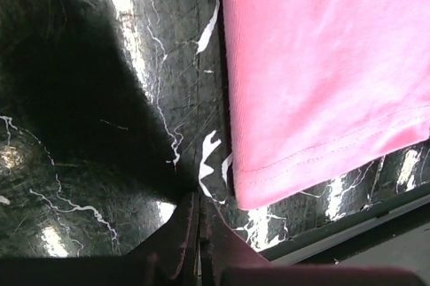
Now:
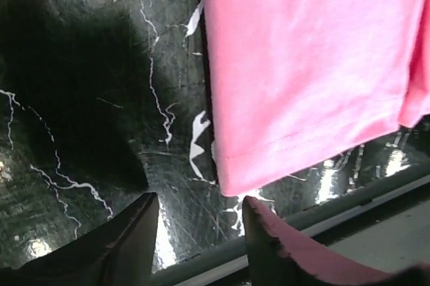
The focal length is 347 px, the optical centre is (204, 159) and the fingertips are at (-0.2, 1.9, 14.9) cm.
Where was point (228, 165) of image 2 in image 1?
[246, 178]
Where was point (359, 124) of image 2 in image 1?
[387, 133]
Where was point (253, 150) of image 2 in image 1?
[272, 164]
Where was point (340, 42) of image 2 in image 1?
[370, 46]
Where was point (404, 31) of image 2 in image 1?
out of view
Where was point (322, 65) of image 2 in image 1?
[350, 72]
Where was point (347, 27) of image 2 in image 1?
[379, 30]
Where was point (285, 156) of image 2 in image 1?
[306, 168]
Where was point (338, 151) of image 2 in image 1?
[363, 162]
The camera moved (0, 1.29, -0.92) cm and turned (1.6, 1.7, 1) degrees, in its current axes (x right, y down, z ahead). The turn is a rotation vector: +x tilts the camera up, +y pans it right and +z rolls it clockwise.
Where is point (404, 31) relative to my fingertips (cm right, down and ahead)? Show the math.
Same point in image 1: out of view, so can't triangulate
Depth by eye ≈ 16.3 cm
Right of the camera = (x - centre x) · depth / focal length = (404 - 204) · 16.3 / 347 = 9.4 cm
Down from the camera = (y - centre y) · depth / focal length = (31 - 159) · 16.3 / 347 = -6.0 cm
Offset = (right, down, depth) - fingertips = (9.4, -6.0, 16.3) - (-0.2, 1.9, 14.9) = (9.6, -7.9, 1.4) cm
If I closed now, would that point be between the fingertips? no
